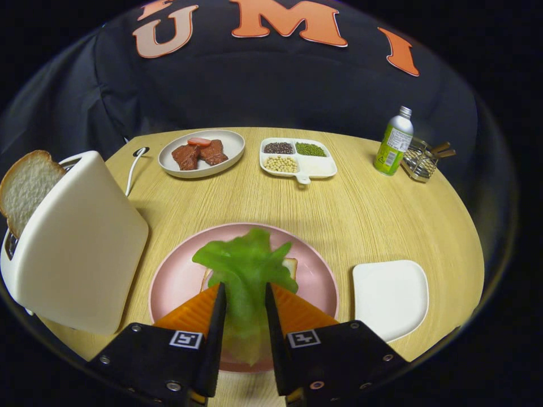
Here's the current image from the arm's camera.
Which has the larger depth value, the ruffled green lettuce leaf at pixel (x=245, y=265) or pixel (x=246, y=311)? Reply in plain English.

That's the ruffled green lettuce leaf at pixel (x=245, y=265).

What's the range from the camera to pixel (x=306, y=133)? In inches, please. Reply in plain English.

The depth is 21.2 in.

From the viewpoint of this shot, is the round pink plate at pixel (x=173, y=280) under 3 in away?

Nope

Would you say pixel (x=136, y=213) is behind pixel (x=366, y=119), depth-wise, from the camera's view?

Nope

